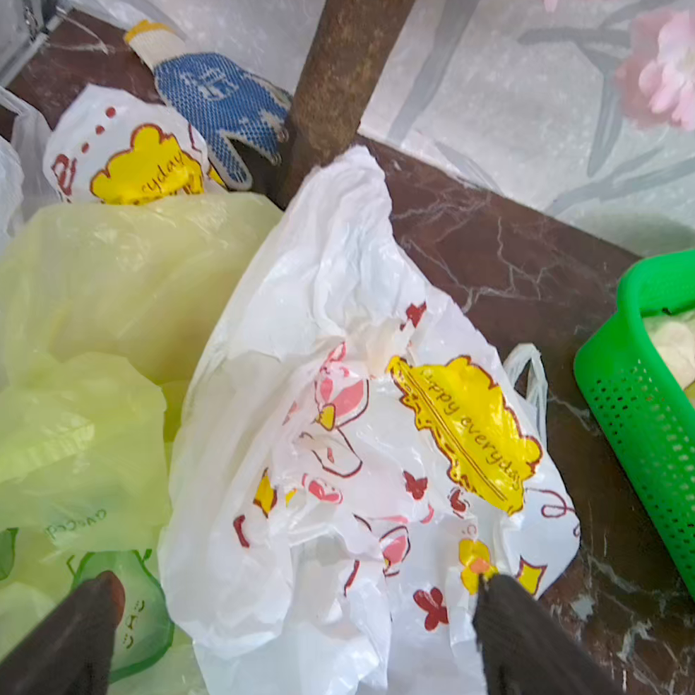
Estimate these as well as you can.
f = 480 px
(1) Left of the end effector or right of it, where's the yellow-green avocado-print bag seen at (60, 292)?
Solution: left
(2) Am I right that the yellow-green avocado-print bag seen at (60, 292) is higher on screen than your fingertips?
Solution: yes
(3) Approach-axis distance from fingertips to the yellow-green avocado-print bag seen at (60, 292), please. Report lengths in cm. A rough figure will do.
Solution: 13
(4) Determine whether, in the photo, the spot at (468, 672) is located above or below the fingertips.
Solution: below
